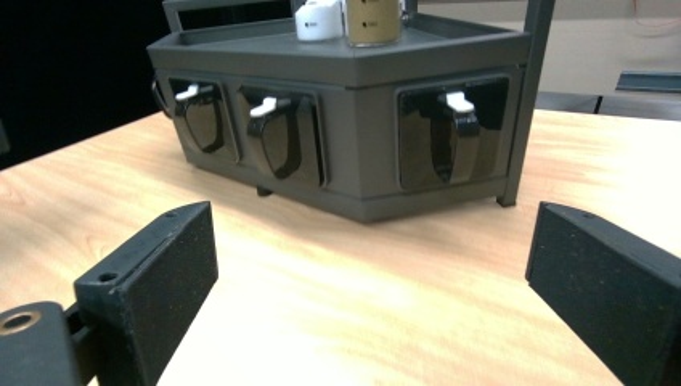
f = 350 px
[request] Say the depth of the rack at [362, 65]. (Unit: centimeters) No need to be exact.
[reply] Roughly 22 cm
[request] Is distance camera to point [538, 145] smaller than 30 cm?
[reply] No
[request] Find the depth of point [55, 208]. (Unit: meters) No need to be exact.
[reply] Roughly 0.37 m
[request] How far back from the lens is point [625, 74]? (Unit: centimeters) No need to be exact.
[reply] Roughly 129 cm
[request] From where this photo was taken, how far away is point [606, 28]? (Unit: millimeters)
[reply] Roughly 1229 mm
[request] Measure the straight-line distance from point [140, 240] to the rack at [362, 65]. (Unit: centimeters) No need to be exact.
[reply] Roughly 18 cm
